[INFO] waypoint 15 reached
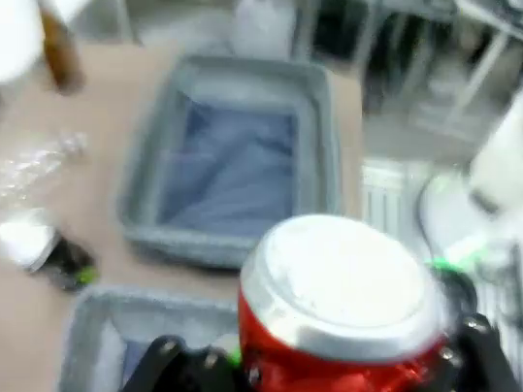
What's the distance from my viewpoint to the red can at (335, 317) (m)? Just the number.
0.082
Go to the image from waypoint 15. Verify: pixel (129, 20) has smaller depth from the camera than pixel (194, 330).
no
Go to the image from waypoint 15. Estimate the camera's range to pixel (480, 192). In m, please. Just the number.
0.445
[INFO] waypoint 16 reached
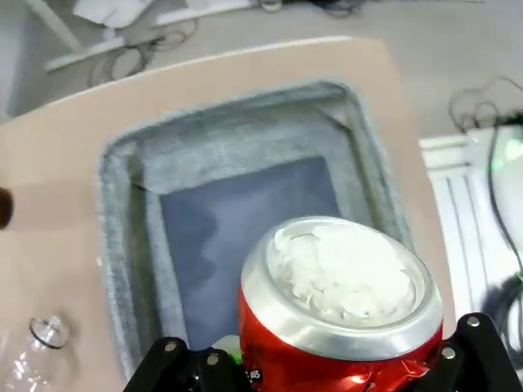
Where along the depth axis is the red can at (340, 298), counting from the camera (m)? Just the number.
0.090
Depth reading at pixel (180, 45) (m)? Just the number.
1.398
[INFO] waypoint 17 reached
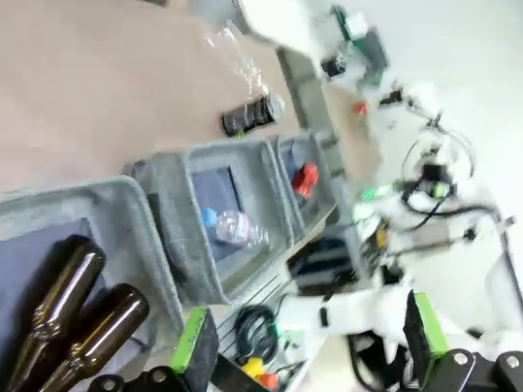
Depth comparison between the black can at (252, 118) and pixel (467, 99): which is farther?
pixel (467, 99)
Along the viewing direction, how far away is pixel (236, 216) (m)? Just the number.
0.589
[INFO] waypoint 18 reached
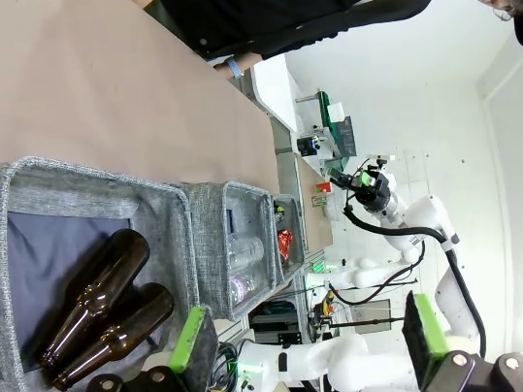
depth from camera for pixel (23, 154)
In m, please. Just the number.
0.306
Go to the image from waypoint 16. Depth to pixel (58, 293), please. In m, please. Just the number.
0.324
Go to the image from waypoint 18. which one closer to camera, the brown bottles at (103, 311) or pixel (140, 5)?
brown bottles at (103, 311)
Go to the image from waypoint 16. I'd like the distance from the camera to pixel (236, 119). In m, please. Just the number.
0.287
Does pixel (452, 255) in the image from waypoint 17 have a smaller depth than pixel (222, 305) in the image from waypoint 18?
no
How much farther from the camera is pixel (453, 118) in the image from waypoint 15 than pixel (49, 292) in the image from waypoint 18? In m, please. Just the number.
1.455
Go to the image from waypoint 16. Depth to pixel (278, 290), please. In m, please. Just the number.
0.091
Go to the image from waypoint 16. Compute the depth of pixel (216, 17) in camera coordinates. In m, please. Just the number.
1.418
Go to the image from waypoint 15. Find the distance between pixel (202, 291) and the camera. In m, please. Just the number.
0.372
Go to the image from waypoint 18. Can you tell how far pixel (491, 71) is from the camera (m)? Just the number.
2.704
